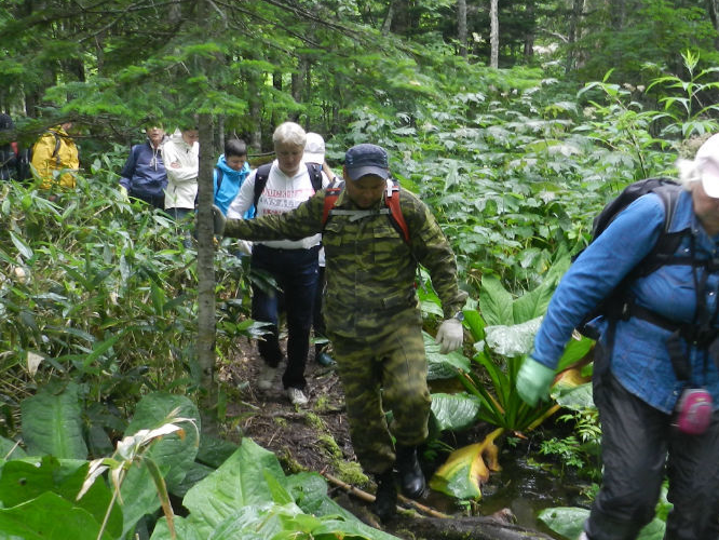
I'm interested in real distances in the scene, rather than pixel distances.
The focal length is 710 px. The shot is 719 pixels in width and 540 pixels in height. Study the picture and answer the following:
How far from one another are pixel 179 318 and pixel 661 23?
1126 cm

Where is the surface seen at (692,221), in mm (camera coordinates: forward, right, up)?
(2639, 1284, 186)

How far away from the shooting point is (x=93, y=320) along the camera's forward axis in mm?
4219

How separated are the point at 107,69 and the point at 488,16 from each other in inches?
729

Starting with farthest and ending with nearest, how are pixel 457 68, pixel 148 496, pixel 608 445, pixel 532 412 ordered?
1. pixel 532 412
2. pixel 457 68
3. pixel 608 445
4. pixel 148 496

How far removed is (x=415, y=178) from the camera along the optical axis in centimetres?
789

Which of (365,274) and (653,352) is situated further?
(365,274)

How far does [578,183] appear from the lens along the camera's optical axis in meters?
7.00

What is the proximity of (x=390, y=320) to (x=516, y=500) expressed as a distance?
1447 mm

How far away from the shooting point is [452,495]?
440 centimetres

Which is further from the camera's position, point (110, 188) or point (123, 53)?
point (110, 188)

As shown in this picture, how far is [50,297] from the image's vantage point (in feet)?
12.4

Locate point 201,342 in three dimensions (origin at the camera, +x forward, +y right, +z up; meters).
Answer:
(4.21, -0.91, -0.42)

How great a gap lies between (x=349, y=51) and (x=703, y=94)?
1275 centimetres

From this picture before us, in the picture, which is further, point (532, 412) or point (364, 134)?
point (364, 134)

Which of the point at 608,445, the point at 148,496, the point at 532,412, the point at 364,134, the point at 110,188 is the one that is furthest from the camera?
the point at 364,134

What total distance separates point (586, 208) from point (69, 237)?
456cm

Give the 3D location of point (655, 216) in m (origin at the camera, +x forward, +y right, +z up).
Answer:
(2.65, 1.14, 0.21)

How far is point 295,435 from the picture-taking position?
16.8ft

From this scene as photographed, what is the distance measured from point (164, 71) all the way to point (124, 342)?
1.76 meters

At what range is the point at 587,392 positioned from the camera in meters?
4.65

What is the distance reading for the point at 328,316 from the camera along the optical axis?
4.27 meters

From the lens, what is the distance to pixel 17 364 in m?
3.59
